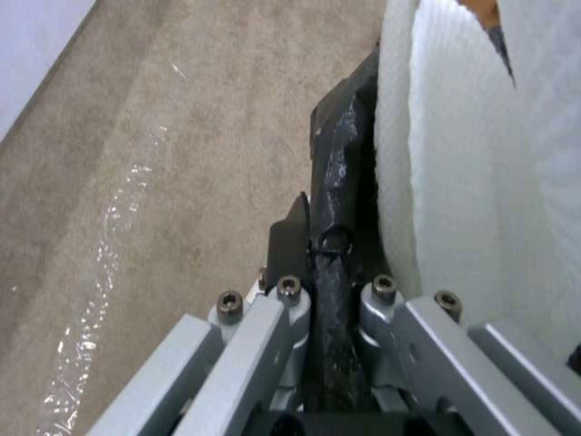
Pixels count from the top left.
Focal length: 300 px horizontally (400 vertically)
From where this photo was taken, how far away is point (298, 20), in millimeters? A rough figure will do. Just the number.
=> 875
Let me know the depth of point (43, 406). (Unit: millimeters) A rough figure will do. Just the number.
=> 400
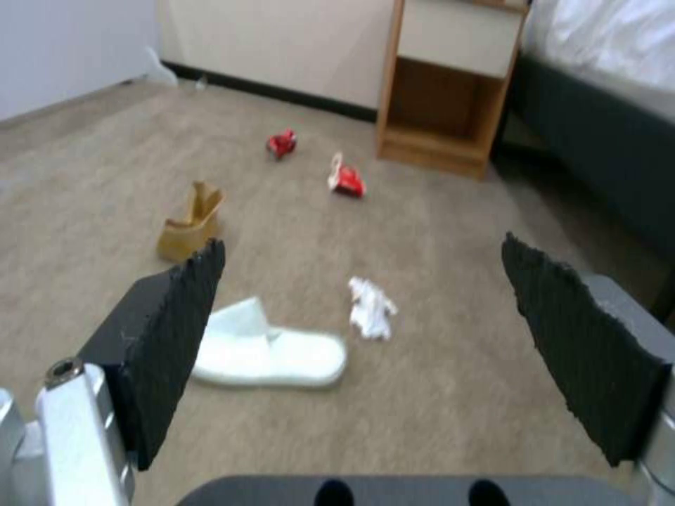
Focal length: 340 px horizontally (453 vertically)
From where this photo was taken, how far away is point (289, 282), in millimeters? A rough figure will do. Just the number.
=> 707
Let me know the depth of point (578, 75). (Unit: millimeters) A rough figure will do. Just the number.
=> 956
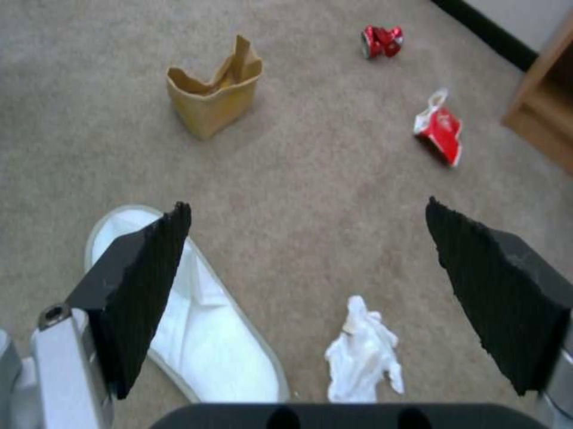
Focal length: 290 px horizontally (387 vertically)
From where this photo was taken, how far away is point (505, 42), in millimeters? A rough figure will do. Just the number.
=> 993
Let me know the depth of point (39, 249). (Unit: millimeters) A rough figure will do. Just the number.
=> 345
